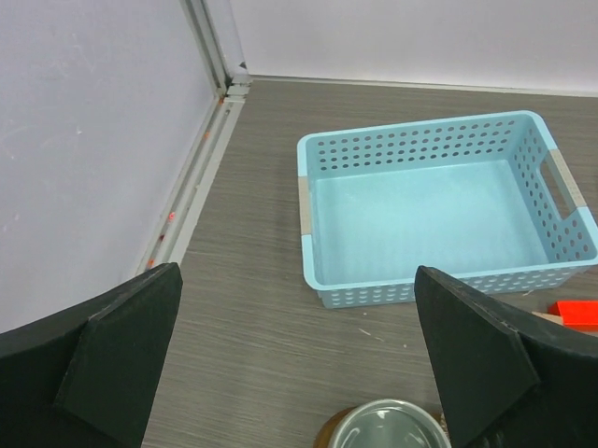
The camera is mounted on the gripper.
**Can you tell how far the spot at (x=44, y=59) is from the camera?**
Maybe 39.3 centimetres.

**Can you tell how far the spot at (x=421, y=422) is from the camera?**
Maybe 31.1 centimetres.

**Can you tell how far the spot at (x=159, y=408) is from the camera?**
Maybe 43.6 centimetres.

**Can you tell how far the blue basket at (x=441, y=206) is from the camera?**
Maybe 52.1 centimetres.

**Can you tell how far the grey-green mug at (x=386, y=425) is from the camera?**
Maybe 33.6 centimetres.

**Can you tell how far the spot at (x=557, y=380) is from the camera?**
Maybe 6.7 centimetres.

